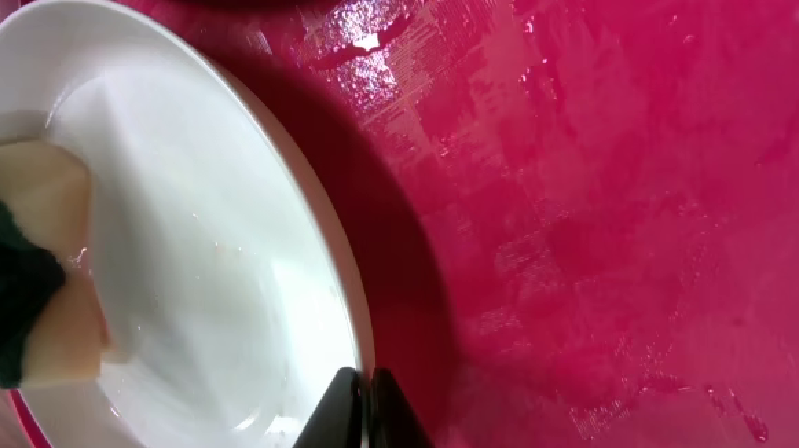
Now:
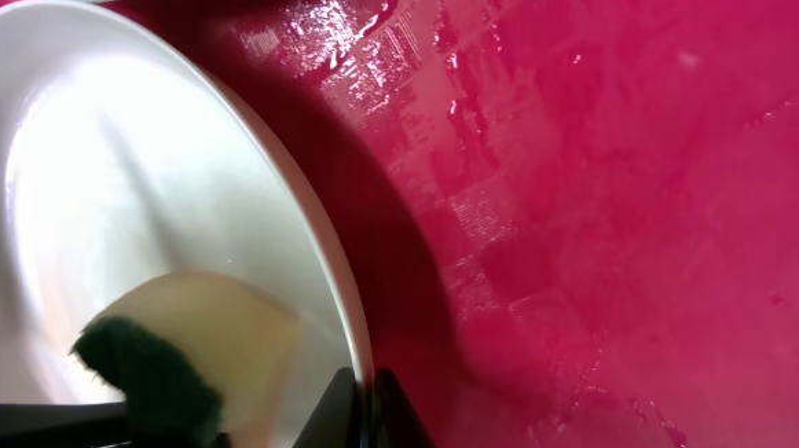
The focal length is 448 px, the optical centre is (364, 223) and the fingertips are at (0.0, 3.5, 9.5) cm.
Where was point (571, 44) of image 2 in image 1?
[669, 3]
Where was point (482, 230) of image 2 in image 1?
[551, 204]
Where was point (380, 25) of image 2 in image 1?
out of view
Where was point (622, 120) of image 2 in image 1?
[720, 85]
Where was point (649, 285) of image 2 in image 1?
[737, 264]
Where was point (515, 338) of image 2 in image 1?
[578, 319]
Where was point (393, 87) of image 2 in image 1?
[463, 51]
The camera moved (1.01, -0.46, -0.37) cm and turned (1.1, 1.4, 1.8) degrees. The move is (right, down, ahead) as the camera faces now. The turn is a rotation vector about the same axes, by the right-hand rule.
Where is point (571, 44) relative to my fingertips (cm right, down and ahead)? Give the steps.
Same point in image 1: (669, 3)
Lens distortion: small
Without the rotation = (669, 3) rotated by (-1.1, -1.4, -1.8) degrees = (644, 8)
Shift in x = 644 - 571 = 73 px
Pixels from centre = 644 - 364 = 280 px
Depth = (focal length × move right - pixels from centre × move ahead) / shift = (448 × 1.01 - 280 × (-0.37)) / 73 = (452.48 - (-103.6)) / 73 = 556.08 / 73 = 7.6 cm
Right of the camera = (x - centre x) × depth / focal length = (571 - 364) × 7.6 / 448 = 3.5 cm
Down from the camera = (y - centre y) × depth / focal length = (44 - 223) × 7.6 / 448 = -3.0 cm
From the fingertips = (right, down, depth) - fingertips = (3.5, -3.0, 7.6) - (0.0, 3.5, 9.5) = (3.5, -6.5, -1.9) cm
Would the fingertips close on that exact spot? no
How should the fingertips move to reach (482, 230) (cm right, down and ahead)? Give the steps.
Same point in image 1: (551, 204)
Lens distortion: small
Without the rotation = (551, 204) rotated by (-1.1, -1.4, -1.8) degrees = (538, 207)
Shift in x = 538 - 482 = 56 px
Pixels from centre = 538 - 364 = 174 px
Depth = (focal length × move right - pixels from centre × move ahead) / shift = (448 × 1.01 - 174 × (-0.37)) / 56 = (452.48 - (-64.38)) / 56 = 516.86 / 56 = 9.2 cm
Right of the camera = (x - centre x) × depth / focal length = (482 - 364) × 9.2 / 448 = 2.4 cm
Down from the camera = (y - centre y) × depth / focal length = (230 - 223) × 9.2 / 448 = 0.1 cm
From the fingertips = (right, down, depth) - fingertips = (2.4, 0.1, 9.2) - (0.0, 3.5, 9.5) = (2.4, -3.4, -0.3) cm
Would the fingertips close on that exact spot? no
